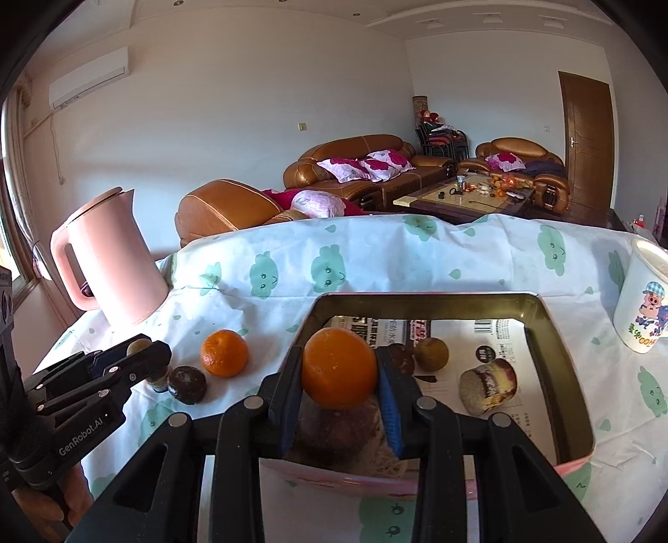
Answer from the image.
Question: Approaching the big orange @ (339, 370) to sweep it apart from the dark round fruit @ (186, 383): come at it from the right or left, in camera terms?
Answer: left

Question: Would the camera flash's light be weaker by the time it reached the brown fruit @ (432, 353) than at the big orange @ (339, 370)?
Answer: yes

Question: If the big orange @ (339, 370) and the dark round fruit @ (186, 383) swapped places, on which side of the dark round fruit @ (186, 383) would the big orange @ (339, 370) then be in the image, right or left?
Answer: left

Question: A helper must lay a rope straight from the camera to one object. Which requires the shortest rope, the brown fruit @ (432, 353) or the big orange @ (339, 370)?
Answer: the big orange

